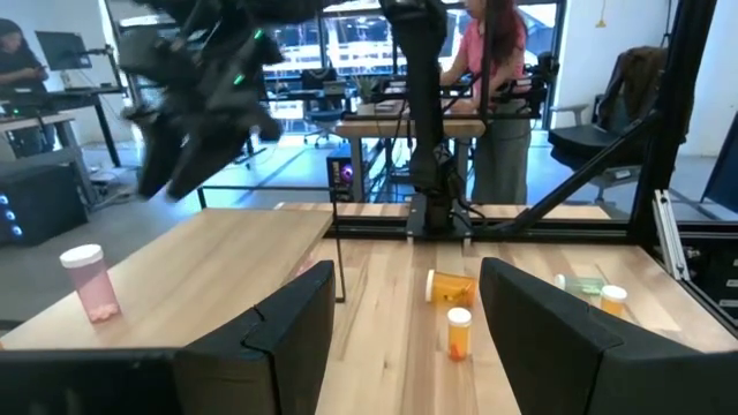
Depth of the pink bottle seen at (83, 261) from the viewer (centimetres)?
Close to 29.4 cm.
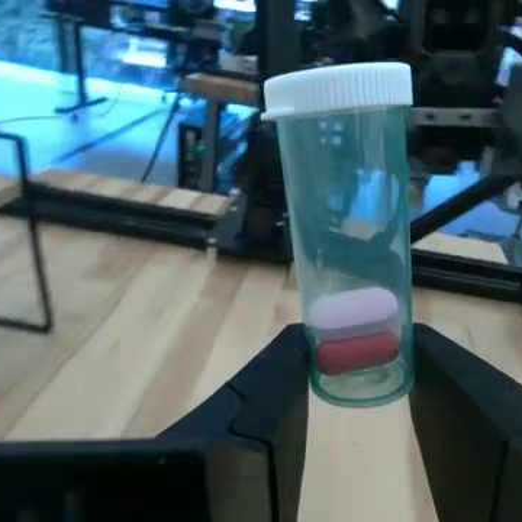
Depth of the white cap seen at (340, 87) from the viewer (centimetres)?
Close to 8.0 cm.
